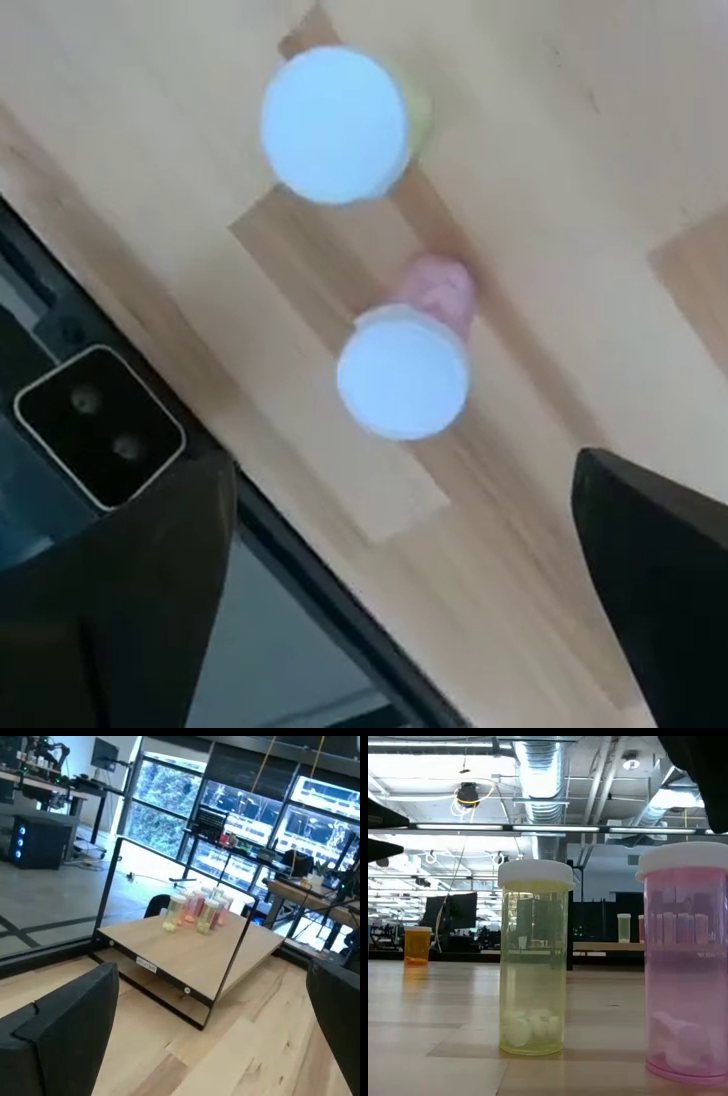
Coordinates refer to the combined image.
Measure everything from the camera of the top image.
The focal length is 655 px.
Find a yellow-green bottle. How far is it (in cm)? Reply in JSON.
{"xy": [335, 126], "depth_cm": 11.1}
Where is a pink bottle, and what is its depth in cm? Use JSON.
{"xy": [403, 375], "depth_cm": 12.6}
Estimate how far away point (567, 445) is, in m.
0.191
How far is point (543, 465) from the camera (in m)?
0.195
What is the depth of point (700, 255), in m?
0.161
